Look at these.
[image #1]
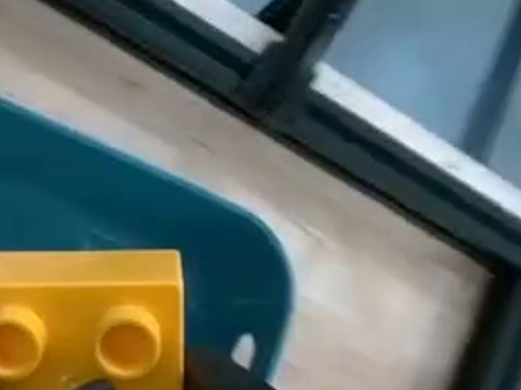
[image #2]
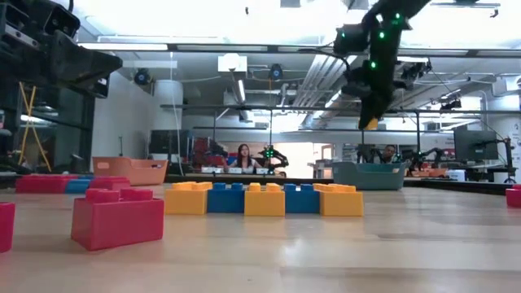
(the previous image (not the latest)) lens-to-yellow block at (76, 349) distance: 9.4cm.
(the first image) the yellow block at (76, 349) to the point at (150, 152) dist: 18.3cm.
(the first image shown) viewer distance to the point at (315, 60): 26.3cm.
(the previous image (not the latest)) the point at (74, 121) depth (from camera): 25.9cm.
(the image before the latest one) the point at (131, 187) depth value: 22.2cm.
